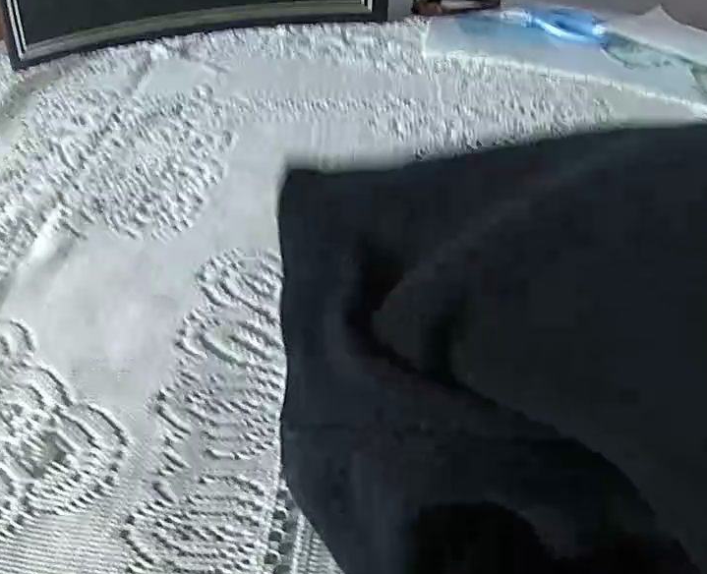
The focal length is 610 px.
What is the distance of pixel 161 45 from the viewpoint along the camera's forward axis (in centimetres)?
38.9

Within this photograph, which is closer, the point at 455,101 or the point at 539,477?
the point at 539,477

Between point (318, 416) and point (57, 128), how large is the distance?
0.957 ft

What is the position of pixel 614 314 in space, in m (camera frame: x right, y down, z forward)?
(0.038, 0.003, 0.083)

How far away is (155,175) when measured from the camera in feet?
0.871

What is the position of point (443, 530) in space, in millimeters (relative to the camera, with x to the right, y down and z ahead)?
(15, 40, 92)

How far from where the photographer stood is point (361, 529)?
9.8cm

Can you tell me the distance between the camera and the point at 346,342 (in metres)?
0.102

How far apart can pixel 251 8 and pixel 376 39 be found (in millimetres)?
92

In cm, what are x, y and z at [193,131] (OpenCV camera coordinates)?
(-8.1, -8.2, 29.3)

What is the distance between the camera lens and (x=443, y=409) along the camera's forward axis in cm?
9.2

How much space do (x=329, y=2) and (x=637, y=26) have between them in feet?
0.778

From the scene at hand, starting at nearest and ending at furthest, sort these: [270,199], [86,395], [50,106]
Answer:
1. [86,395]
2. [270,199]
3. [50,106]

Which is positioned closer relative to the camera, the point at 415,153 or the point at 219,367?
the point at 219,367

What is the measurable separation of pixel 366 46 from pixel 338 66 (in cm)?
3.6

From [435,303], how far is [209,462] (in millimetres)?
95

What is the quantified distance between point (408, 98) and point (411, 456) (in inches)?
10.10

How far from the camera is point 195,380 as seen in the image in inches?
7.09

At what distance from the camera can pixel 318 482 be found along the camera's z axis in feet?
0.347

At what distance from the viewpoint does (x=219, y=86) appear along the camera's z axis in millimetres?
331

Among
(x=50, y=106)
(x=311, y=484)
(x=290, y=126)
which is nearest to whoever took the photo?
(x=311, y=484)

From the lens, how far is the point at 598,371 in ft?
0.267
